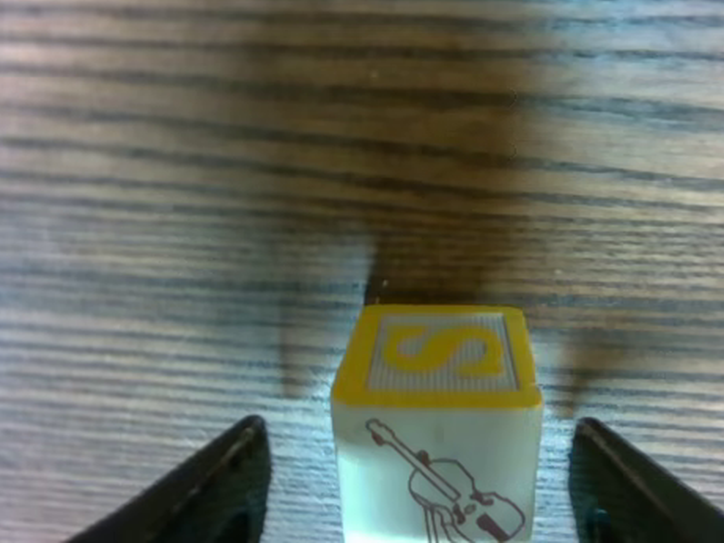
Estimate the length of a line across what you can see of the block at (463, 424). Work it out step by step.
Real size ≈ 2.9 cm
Edges: (332, 424), (540, 424)
Apparent size = 540 - 332 = 208 px
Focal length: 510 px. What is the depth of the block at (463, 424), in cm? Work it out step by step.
Distance = focal length × real size / apparent size = 510 × 2.9 / 208 = 7.1 cm
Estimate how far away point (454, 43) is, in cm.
7.9
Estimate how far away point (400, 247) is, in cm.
9.2
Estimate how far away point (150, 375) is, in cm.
10.6
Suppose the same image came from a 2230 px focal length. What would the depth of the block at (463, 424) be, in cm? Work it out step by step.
Distance = focal length × real size / apparent size = 2230 × 2.9 / 208 = 31.1 cm
